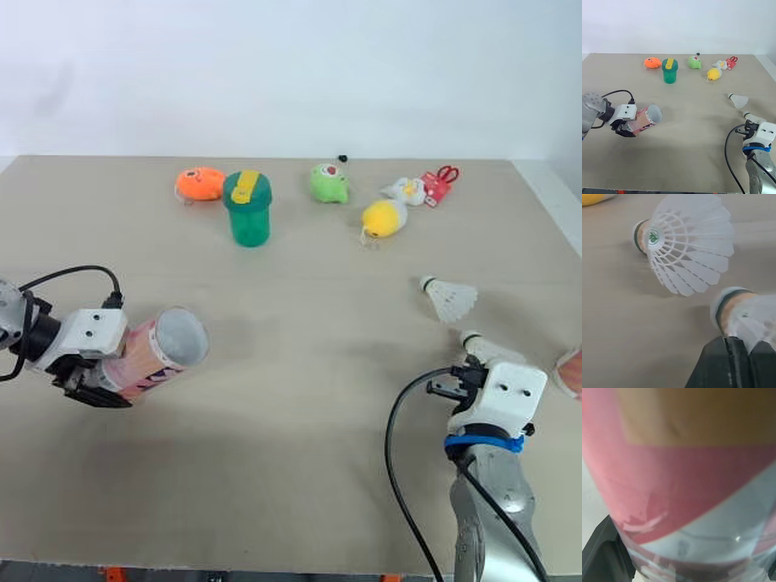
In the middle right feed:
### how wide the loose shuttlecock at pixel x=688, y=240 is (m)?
Side to side, the width of the loose shuttlecock at pixel x=688, y=240 is about 0.060 m.

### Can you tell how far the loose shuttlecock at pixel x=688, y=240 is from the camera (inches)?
From where the picture was taken, the loose shuttlecock at pixel x=688, y=240 is about 6.9 in away.

